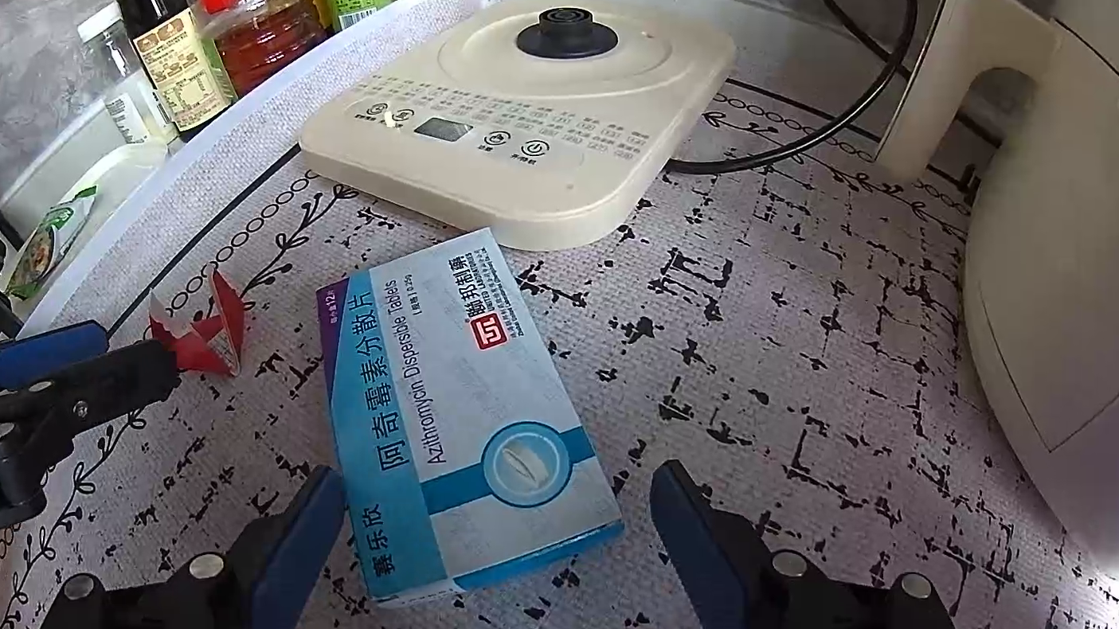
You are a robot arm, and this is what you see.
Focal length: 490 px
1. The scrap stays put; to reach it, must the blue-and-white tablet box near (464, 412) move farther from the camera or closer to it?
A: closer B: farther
B
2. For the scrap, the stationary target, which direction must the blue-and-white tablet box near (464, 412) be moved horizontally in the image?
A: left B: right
A
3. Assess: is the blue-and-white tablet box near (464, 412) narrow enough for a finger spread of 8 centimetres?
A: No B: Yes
B
